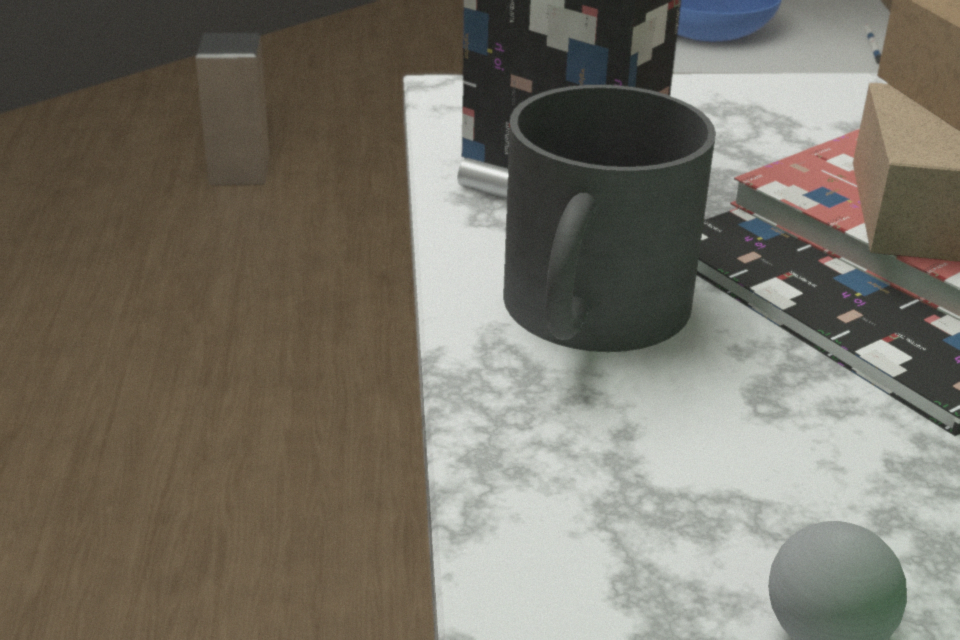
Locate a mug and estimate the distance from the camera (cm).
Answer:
(613, 211), 47.7 cm

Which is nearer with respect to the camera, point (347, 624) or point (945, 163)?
point (945, 163)

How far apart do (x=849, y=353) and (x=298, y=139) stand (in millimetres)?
2080

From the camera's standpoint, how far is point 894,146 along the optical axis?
0.53 meters

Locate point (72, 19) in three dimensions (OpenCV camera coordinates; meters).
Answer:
(-0.838, -0.618, 2.589)

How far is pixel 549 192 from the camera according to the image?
1.584ft

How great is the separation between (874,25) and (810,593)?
49.67 inches

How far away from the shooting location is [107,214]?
2.21 m

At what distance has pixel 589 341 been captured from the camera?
510 mm

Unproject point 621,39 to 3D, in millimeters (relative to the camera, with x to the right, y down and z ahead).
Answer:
(64, -126, 566)

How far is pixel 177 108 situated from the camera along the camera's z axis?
2.60 metres

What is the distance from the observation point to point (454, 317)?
20.91 inches

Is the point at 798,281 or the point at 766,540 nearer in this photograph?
the point at 766,540

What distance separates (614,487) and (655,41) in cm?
23.5

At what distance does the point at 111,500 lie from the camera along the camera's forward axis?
5.204 ft

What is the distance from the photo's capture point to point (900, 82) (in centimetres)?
57.5

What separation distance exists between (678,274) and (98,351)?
1501 millimetres
